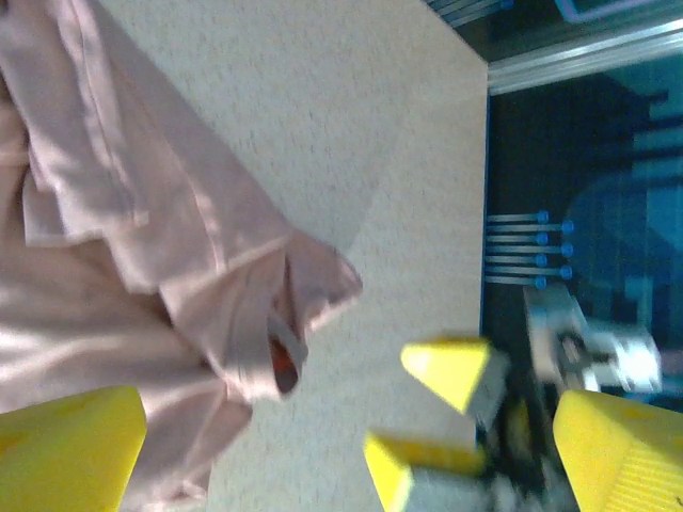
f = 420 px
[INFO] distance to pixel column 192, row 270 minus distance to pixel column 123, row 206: 39 millimetres
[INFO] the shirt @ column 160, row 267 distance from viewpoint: 237 millimetres
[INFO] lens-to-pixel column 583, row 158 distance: 657 millimetres
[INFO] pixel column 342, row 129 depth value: 438 millimetres
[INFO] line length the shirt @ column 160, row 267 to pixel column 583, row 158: 665 millimetres
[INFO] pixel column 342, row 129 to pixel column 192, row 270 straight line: 251 millimetres
